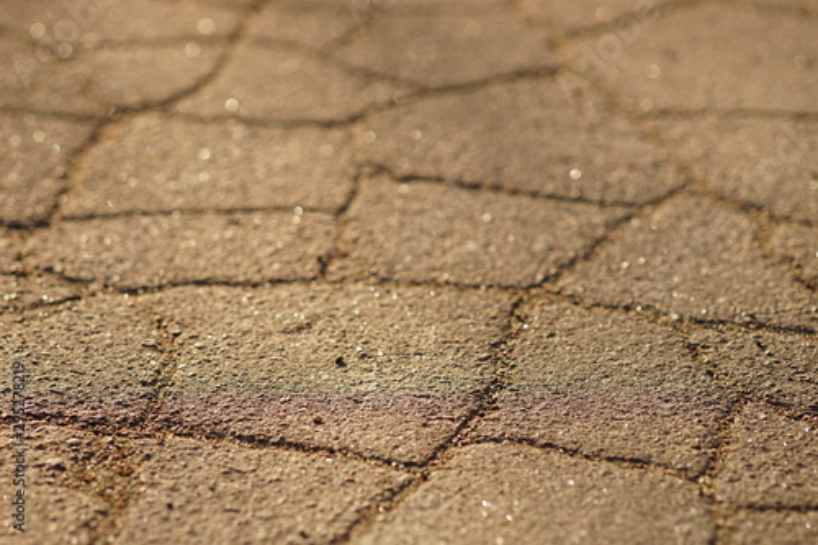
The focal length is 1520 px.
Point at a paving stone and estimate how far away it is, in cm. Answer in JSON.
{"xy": [331, 364], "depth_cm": 99.1}
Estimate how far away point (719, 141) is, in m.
1.22
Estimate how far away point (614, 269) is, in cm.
107.5
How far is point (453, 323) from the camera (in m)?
1.02
